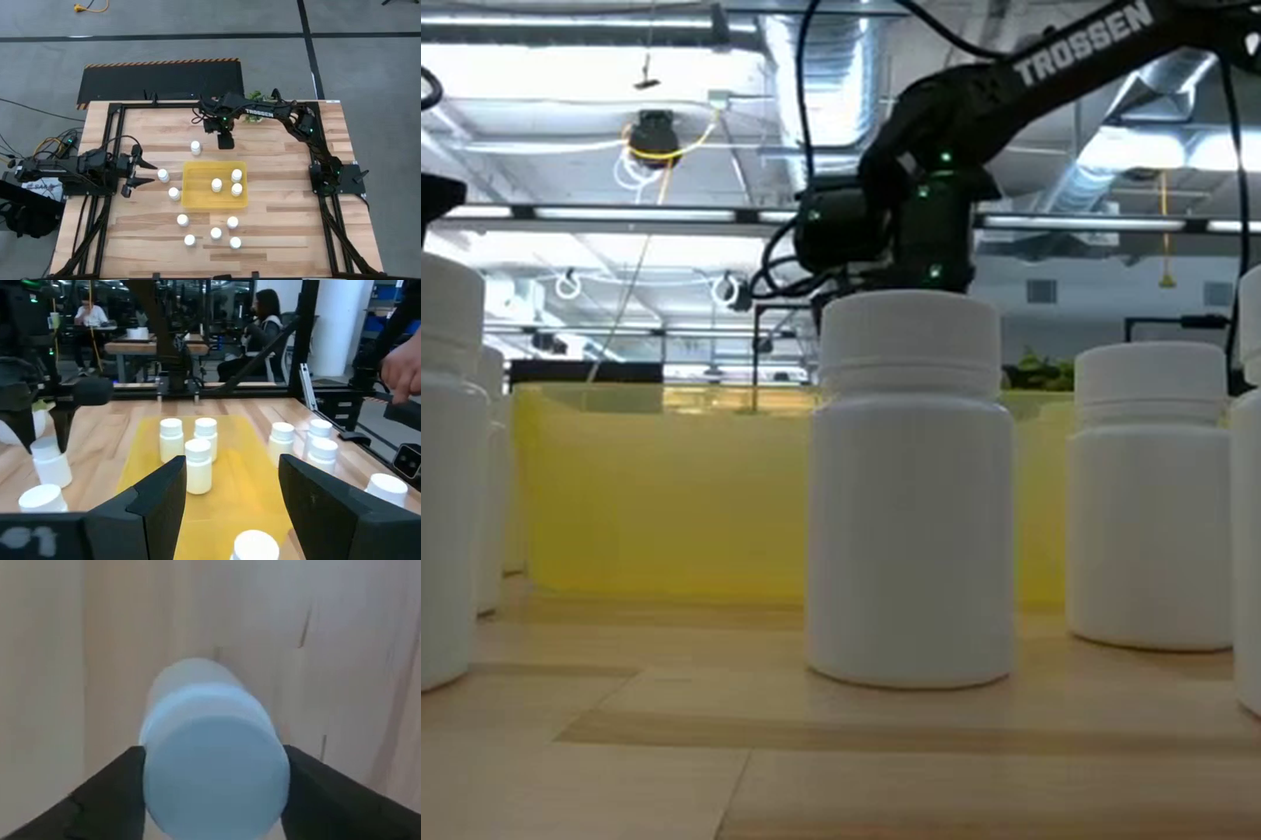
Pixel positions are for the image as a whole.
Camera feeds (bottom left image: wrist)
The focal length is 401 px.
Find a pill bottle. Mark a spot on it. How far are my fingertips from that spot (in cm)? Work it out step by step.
Where the fingertips would meet: pixel (214, 762), depth: about 10.9 cm
Pill bottle: pixel (215, 771), depth: about 9.3 cm
Ahead = object depth - fingertip depth = 9.3 - 10.9 = -1.6 cm
Right of the fingertips: about -0.1 cm
Down from the fingertips: about -0.1 cm
Straight-line distance = sqrt(ahead^2 + right^2 + down^2) = sqrt((-1.6)^2 + (-0.1)^2 + (-0.1)^2) = 1.6 cm
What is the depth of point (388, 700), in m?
0.161
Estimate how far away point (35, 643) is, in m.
0.156
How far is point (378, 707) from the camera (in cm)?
16.2
